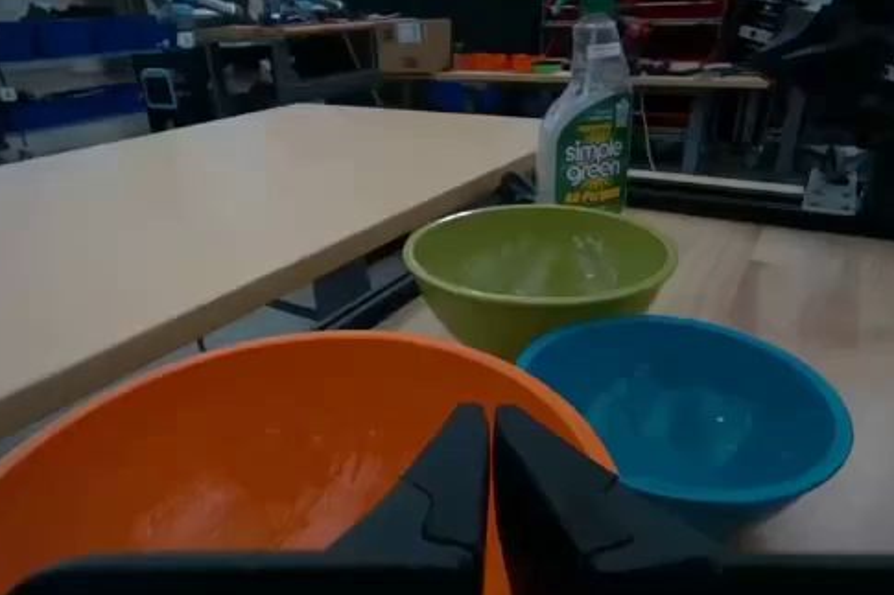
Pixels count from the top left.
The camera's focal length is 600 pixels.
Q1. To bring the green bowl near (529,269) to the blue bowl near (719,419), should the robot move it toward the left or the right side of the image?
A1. right

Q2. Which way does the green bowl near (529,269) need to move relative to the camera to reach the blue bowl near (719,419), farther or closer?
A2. closer

